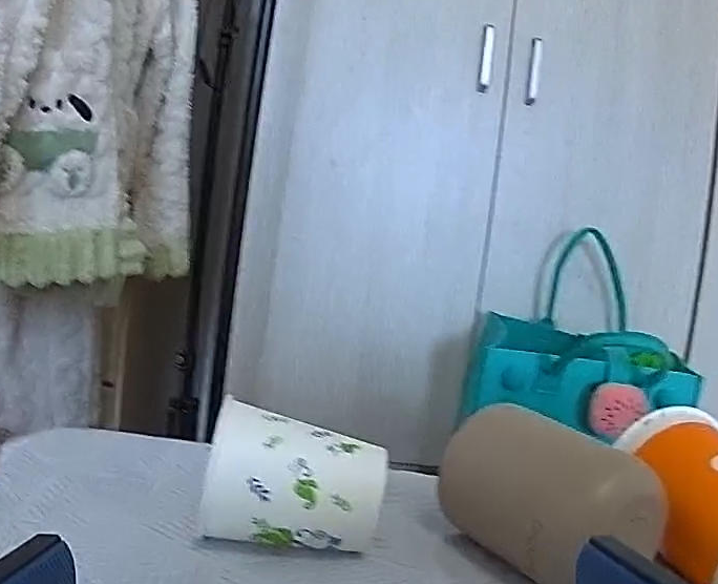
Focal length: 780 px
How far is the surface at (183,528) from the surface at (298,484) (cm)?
6.8
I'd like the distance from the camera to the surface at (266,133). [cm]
106.0
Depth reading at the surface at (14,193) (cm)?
71.4
